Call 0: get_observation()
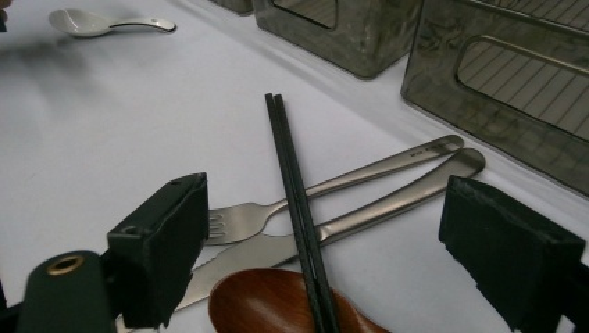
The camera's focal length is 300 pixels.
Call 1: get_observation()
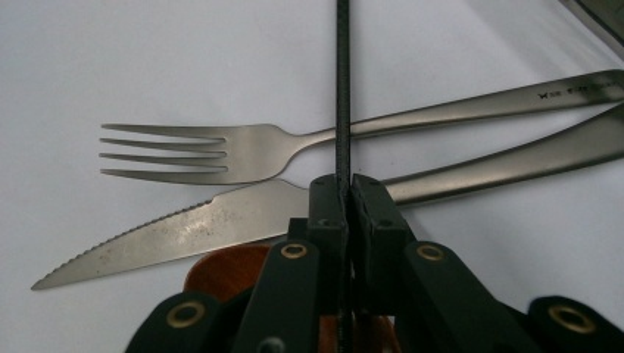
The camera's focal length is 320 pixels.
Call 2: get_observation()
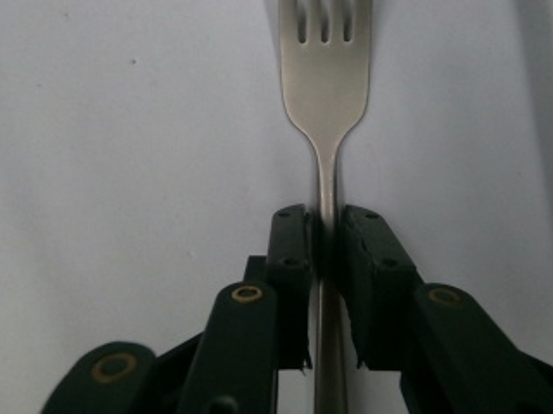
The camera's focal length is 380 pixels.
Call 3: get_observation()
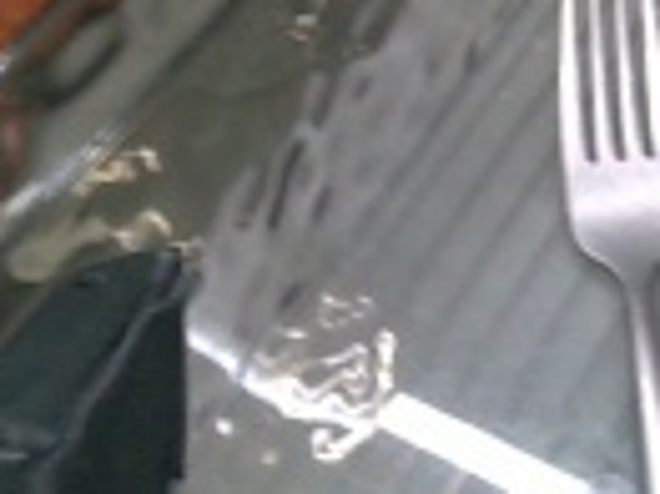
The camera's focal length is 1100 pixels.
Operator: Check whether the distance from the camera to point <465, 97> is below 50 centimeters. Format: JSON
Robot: {"value": true}
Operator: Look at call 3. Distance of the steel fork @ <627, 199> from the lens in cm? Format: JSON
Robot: {"value_cm": 22.1}
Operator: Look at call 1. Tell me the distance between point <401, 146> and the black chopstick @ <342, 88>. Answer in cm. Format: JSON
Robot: {"value_cm": 3.2}
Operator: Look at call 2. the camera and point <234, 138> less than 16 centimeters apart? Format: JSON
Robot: {"value": true}
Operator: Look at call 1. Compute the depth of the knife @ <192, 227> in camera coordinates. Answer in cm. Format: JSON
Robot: {"value_cm": 11.6}
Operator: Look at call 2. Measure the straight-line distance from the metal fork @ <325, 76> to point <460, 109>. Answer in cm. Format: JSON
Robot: {"value_cm": 4.1}
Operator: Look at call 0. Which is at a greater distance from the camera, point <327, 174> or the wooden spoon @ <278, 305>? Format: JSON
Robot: {"value": "point <327, 174>"}
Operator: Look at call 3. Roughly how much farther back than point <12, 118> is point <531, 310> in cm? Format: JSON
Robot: {"value_cm": 3.6}
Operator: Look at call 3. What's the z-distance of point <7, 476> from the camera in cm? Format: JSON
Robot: {"value_cm": 6.7}
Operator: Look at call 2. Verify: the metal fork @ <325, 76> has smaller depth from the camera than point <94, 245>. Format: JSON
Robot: {"value": true}
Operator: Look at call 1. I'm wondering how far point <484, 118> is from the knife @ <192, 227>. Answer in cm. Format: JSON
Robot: {"value_cm": 11.5}
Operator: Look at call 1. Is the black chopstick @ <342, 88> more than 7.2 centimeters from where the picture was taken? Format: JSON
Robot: {"value": true}
